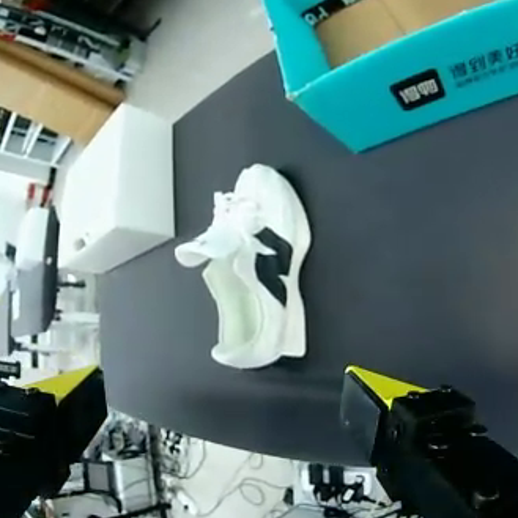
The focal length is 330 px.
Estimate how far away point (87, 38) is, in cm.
285.5
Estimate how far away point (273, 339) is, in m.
0.40
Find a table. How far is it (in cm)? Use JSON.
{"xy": [477, 247], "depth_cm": 28.9}
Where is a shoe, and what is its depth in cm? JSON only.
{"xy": [247, 271], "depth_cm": 40.0}
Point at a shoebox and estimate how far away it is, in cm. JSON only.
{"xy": [460, 55], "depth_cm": 22.0}
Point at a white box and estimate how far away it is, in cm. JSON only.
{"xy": [120, 183], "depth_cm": 61.9}
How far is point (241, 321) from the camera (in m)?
0.45
